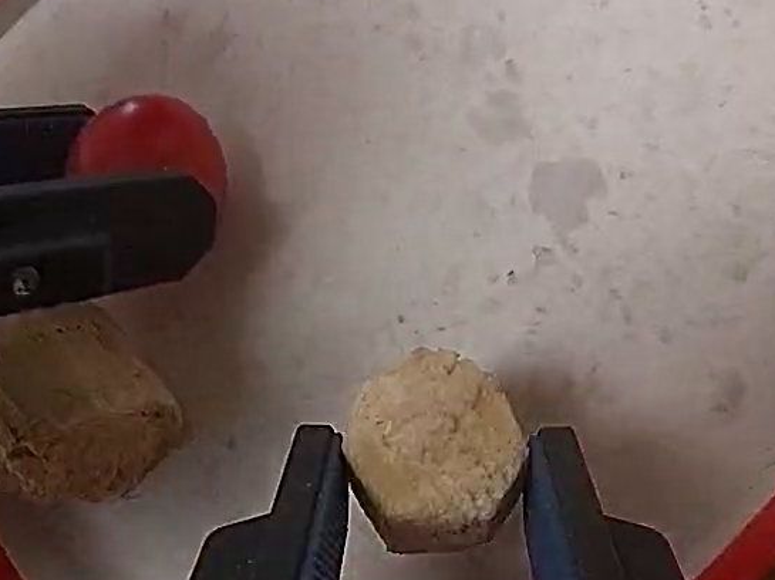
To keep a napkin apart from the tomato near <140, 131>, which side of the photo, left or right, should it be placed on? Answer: right
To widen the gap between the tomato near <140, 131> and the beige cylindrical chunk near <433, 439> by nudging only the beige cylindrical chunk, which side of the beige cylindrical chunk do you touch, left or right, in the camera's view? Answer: left
